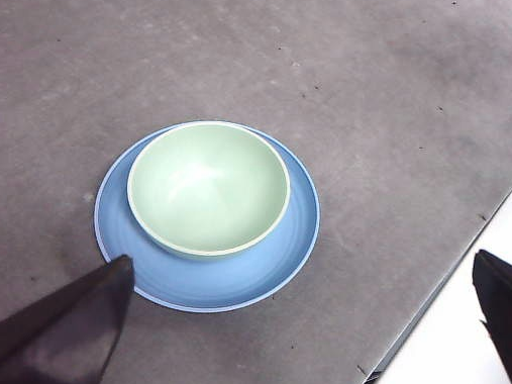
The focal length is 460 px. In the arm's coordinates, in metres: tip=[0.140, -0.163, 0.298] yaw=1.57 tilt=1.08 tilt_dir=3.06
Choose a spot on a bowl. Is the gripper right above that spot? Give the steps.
Bowl: pixel (208, 186)
Where the gripper would land: below the image
Error right in the image ≈ -0.060 m
Error up in the image ≈ 0.219 m
Image right, in the arm's axes = (cos(yaw), sin(yaw)) = (cos(1.57), sin(1.57)) = (0.001, 1.000)
Image up, in the arm's axes = (-sin(yaw), cos(yaw)) = (-1.000, 0.001)
Move = error right × image right + error up × image up = -0.060 × (0.001, 1.000) + 0.219 × (-1.000, 0.001) = (-0.219, -0.060) m
New position = tip + move = (0.140, -0.163) + (-0.219, -0.060) = (-0.079, -0.223) m
Length of the move = √((-0.219)² + (-0.060)²) = 0.227 m
Lined up (within 0.02 m)? 0.227 ≥ 0.02, so no
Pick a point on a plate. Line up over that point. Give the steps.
Plate: pixel (283, 261)
Where the gripper would land: below the image
Error right in the image ≈ 0.018 m
Error up in the image ≈ 0.144 m
Image right, in the arm's axes = (cos(yaw), sin(yaw)) = (cos(1.57), sin(1.57)) = (0.001, 1.000)
Image up, in the arm's axes = (-sin(yaw), cos(yaw)) = (-1.000, 0.001)
Move = error right × image right + error up × image up = 0.018 × (0.001, 1.000) + 0.144 × (-1.000, 0.001) = (-0.144, 0.018) m
New position = tip + move = (0.140, -0.163) + (-0.144, 0.018) = (-0.004, -0.145) m
Length of the move = √((-0.144)² + 0.018²) = 0.145 m
Already lined up (within 0.02 m)? 0.145 ≥ 0.02, so no
